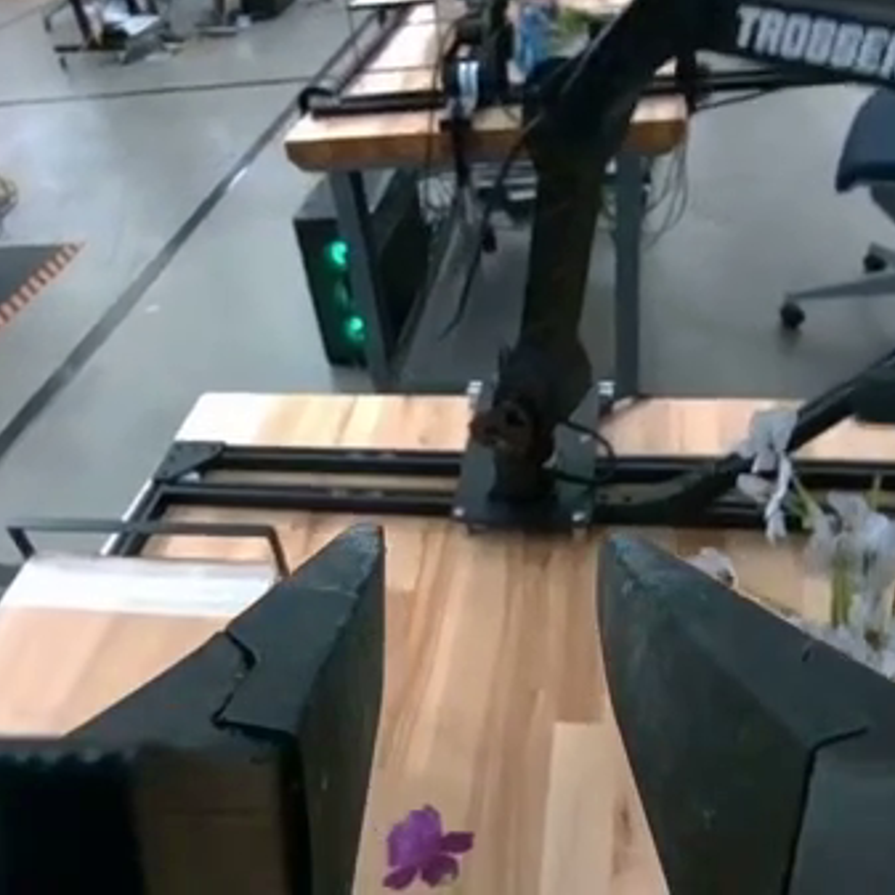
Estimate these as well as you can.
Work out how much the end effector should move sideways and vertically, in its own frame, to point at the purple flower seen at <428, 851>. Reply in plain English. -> To line the gripper up with the purple flower seen at <428, 851> in its own frame, it should move 0.9cm to the left and 20.8cm down.
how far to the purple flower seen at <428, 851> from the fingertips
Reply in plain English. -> The Euclidean distance from the gripper fingertips to the purple flower seen at <428, 851> is 25.9cm.
